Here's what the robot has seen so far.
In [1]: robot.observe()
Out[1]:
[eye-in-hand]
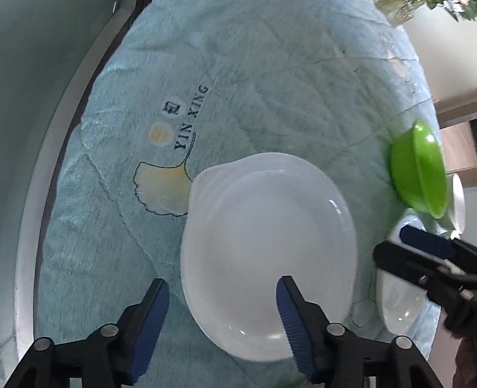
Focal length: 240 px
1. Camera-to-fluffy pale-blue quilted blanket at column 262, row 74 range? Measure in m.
0.184
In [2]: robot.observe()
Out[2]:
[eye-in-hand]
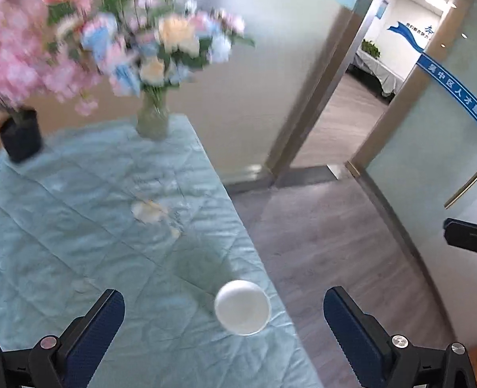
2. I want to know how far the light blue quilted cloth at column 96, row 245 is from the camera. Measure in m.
0.403
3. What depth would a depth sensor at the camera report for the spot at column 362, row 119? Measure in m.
2.590
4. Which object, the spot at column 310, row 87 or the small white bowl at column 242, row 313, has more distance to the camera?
spot at column 310, row 87
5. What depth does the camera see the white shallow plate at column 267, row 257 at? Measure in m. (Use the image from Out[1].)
0.163
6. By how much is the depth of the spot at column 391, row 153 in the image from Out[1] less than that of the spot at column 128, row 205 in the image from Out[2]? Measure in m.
0.227
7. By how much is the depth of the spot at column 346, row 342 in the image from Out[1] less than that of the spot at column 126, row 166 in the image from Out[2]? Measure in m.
0.477
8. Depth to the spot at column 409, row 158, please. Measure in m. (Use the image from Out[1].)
0.223
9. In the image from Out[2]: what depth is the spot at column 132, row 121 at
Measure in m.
0.649
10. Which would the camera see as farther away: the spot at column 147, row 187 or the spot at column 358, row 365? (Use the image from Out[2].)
spot at column 147, row 187
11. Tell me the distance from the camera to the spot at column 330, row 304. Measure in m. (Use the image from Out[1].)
0.181
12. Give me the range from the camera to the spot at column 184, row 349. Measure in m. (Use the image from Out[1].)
0.130
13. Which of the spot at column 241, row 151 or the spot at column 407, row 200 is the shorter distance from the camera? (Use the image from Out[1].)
spot at column 241, row 151
